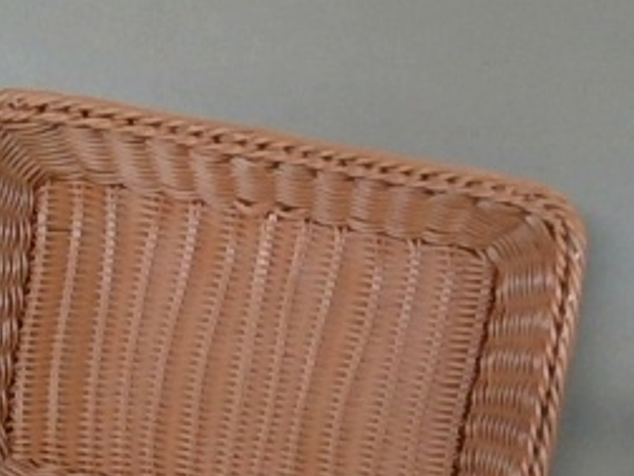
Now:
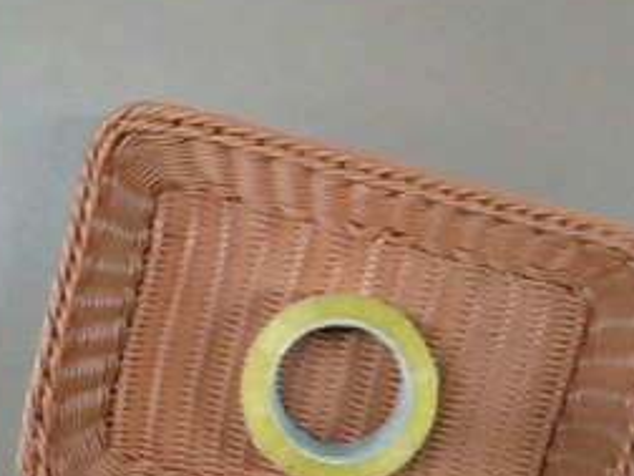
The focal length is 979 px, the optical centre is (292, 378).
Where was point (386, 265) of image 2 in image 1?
[280, 242]
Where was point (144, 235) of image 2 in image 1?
[27, 230]
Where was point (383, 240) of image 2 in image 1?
[275, 216]
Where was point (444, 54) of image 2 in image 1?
[322, 18]
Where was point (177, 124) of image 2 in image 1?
[42, 110]
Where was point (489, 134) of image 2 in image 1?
[376, 98]
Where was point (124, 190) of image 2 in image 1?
out of view
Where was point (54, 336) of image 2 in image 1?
out of view
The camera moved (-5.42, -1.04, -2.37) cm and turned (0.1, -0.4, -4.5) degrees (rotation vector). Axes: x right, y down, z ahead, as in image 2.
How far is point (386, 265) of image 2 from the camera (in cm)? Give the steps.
In image 1: (280, 242)
Lens distortion: small
Corrected for the turn = (280, 242) rotated by (-0.1, 0.4, 4.5) degrees = (297, 243)
Parallax in x = 297 - 386 = -89 px
Pixels from centre = 297 - 292 = 5 px
Depth = (focal length · move right - pixels from centre · move ahead) / parallax = (979 · (-5.42) - 5 · (-2.37)) / (-89) = (-5306.18 - (-11.85)) / (-89) = -5294.33 / (-89) = 59.5 cm
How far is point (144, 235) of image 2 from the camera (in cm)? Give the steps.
In image 1: (27, 230)
Lens distortion: small
Corrected for the turn = (27, 230) rotated by (-0.1, 0.4, 4.5) degrees = (47, 212)
Parallax in x = 47 - 144 = -97 px
Pixels from centre = 47 - 292 = -245 px
Depth = (focal length · move right - pixels from centre · move ahead) / parallax = (979 · (-5.42) - (-245) · (-2.37)) / (-97) = (-5306.18 - 580.65) / (-97) = -5886.83 / (-97) = 60.7 cm
